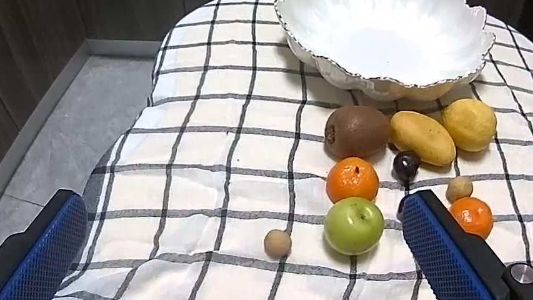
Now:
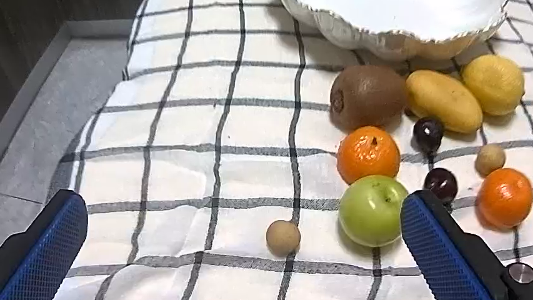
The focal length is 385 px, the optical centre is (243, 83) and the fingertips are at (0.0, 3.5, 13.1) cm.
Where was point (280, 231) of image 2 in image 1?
[275, 238]
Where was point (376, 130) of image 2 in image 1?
[360, 160]
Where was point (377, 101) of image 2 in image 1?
[363, 136]
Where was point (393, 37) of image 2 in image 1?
[380, 82]
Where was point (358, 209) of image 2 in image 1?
[339, 223]
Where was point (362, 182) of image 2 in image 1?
[343, 202]
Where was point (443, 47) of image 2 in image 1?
[425, 91]
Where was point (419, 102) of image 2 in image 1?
[400, 138]
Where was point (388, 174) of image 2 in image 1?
[366, 197]
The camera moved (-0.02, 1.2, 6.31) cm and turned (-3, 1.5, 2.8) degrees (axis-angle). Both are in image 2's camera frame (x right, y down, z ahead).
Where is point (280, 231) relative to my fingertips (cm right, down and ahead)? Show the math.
In image 1: (275, 238)
Lens distortion: too large to triangulate
Estimated depth ≈ 23.6 cm
Right of the camera ≈ 2.4 cm
Down from the camera ≈ 9.6 cm
From the fingertips = (right, down, depth) - fingertips = (2.4, 9.6, 23.6) - (0.0, 3.5, 13.1) = (2.4, 6.1, 10.5) cm
Is that point where the fingertips would close? no
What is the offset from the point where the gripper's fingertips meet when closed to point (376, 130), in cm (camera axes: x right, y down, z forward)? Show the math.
In image 1: (360, 160)
Lens distortion: small
With the camera's turn undone = (360, 160) rotated by (3, -1.5, -2.8) degrees = (351, 133)
Disparity in x = 351 - 376 = -25 px
Pixels from centre = 351 - 243 = 108 px
Depth = (focal length × move right - pixels from centre × move ahead) / disparity = (385 × (-0.02) - 108 × 6.31) / (-25) = (-7.7 - 681.48) / (-25) = -689.18 / (-25) = 27.6 cm
Right of the camera ≈ 10.0 cm
Down from the camera ≈ 3.6 cm
From the fingertips = (right, down, depth) - fingertips = (10.0, 3.6, 27.6) - (0.0, 3.5, 13.1) = (10.0, 0.1, 14.5) cm
Is that point where the fingertips would close? no
